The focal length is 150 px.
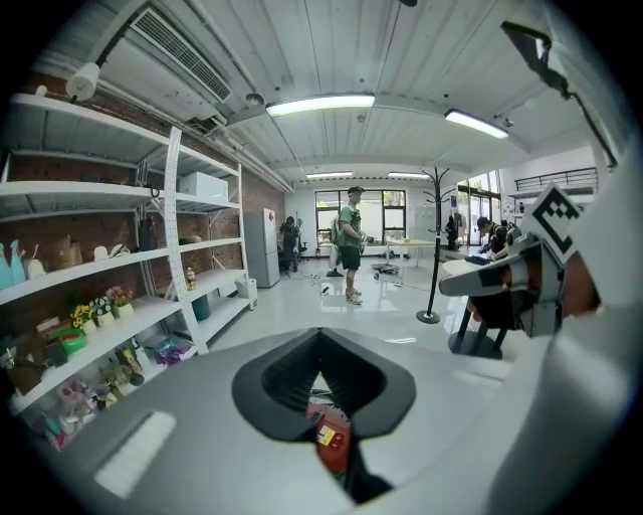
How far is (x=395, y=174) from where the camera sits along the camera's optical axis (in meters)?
3.42

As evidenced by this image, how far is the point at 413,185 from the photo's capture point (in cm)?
448.4

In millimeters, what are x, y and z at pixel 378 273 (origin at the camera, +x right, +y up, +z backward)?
(1201, -304, -3089)

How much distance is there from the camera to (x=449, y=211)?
15.060ft

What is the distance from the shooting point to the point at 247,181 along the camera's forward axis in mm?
2937

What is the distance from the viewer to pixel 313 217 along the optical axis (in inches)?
206.56

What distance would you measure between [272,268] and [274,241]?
53.1cm

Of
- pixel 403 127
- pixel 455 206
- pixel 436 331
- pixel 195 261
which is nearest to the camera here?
pixel 436 331

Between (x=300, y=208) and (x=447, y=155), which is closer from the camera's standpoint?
(x=447, y=155)

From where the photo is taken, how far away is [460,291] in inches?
5.70

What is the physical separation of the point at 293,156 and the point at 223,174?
7.105 ft

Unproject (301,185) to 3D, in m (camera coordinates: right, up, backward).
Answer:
(-0.687, 2.595, -5.063)

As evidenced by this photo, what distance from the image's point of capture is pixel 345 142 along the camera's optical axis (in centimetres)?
264.0

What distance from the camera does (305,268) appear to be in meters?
4.22

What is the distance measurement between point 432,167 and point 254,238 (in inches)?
178.29

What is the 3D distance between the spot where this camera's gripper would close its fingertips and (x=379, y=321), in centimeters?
178.7

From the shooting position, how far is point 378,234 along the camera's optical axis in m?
5.04

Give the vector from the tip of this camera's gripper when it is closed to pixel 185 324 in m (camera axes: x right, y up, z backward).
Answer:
(-1.355, -0.598, -1.032)

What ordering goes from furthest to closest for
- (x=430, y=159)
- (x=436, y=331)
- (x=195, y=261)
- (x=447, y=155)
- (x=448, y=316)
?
1. (x=430, y=159)
2. (x=447, y=155)
3. (x=195, y=261)
4. (x=448, y=316)
5. (x=436, y=331)

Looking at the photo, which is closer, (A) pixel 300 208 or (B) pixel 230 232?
(B) pixel 230 232

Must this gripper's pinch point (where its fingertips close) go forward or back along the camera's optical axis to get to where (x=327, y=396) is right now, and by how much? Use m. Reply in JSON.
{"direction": "forward", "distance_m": 0.672}

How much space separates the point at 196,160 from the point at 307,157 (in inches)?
111.73

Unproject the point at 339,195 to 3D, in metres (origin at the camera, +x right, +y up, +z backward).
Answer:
(0.610, 2.173, -4.988)

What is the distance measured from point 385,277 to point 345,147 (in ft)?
9.71

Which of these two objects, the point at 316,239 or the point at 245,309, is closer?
the point at 245,309

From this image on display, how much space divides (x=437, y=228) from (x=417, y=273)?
7.418 ft

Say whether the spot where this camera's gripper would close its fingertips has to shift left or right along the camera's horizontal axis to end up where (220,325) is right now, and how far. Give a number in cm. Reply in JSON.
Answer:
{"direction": "left", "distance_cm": 103.1}
